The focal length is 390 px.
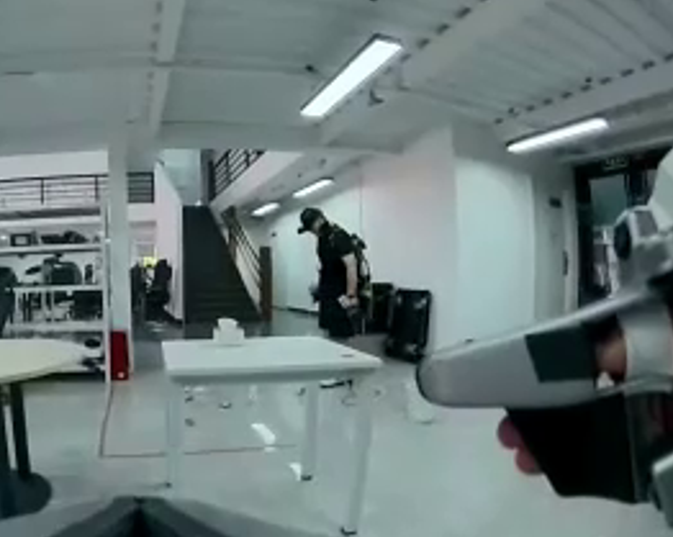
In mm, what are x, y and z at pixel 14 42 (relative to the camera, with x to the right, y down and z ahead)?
(-1995, -1732, 1921)

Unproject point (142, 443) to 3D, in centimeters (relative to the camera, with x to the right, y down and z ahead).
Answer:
(-110.3, 108.4, 202.6)

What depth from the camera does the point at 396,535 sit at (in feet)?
4.999

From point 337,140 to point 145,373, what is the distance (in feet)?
12.065

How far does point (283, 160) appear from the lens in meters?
5.629

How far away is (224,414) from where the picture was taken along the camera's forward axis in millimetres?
2686

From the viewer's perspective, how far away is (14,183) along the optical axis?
3.895 m

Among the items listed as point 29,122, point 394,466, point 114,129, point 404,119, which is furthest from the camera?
point 404,119

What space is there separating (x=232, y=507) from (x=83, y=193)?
454.1 centimetres

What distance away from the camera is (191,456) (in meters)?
1.961

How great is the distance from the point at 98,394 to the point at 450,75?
13.727 ft

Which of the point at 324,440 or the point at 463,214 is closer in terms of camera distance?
the point at 324,440

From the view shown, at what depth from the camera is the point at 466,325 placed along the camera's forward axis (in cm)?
479.4

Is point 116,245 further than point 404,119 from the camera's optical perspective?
No

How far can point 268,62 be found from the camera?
3.160m

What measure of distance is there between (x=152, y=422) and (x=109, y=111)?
3.113 metres

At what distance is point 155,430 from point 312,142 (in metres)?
3.883

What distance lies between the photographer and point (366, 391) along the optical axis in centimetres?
149.2

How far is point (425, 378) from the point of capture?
18.3cm

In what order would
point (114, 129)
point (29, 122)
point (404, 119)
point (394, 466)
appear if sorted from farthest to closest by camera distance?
1. point (404, 119)
2. point (114, 129)
3. point (29, 122)
4. point (394, 466)

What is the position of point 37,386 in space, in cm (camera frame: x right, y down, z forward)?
(-269.4, 110.8, 276.8)

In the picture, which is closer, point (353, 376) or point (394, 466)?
point (353, 376)

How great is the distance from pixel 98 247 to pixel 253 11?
247.0 cm
